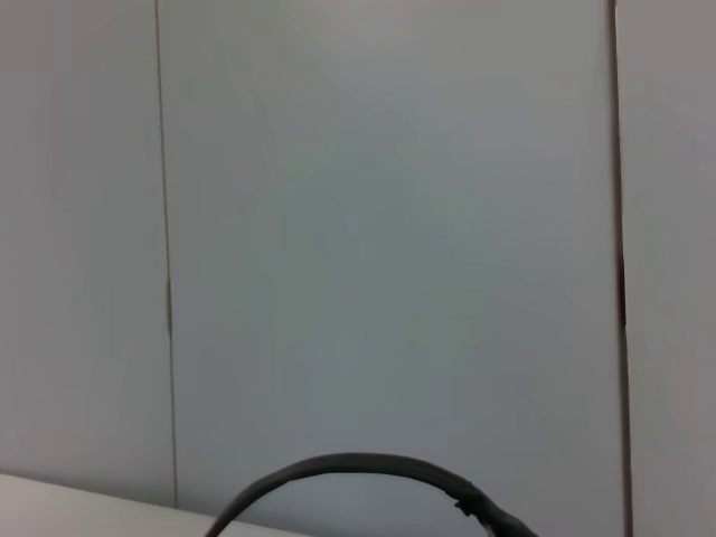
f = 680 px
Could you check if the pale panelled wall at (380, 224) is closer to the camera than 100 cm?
yep

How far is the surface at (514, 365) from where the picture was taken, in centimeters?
I'd say 45.3 cm.

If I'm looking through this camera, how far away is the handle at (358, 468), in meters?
The camera is 0.525 m from the handle at (358, 468).

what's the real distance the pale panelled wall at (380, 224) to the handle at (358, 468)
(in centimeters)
Roughly 19.0 cm in a straight line.

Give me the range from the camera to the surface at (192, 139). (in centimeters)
59.1 cm, roughly.

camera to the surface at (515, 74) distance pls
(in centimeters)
44.1 cm.

